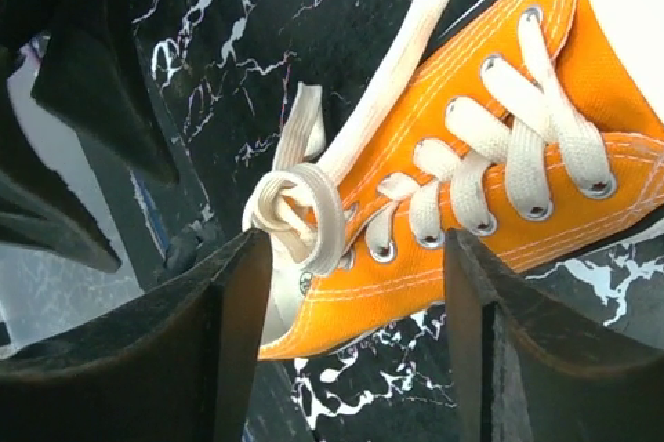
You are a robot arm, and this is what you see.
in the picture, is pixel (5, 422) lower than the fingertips Yes.
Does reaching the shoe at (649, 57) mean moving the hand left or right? Right, that's it.
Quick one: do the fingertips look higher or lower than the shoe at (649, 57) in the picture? In the picture, the fingertips appear lower than the shoe at (649, 57).
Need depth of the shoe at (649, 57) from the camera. Approximately 13.7 cm.
